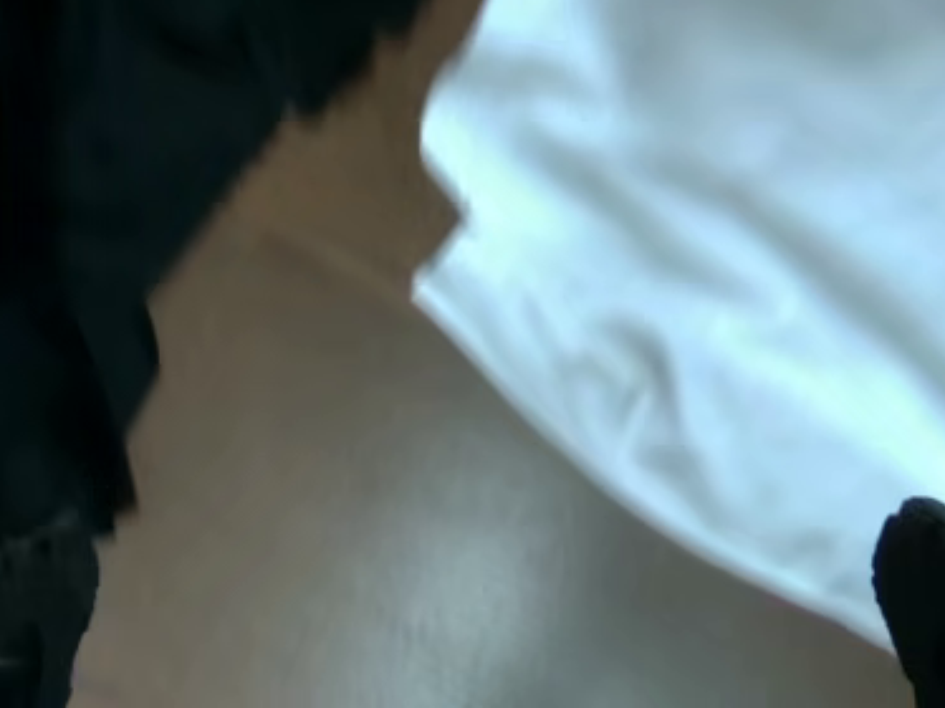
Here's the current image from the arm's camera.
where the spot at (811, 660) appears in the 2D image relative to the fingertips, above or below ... below
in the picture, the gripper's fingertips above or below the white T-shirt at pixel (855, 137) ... below
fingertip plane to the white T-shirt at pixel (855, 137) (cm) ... 17.9
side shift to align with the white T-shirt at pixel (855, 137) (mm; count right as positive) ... 117
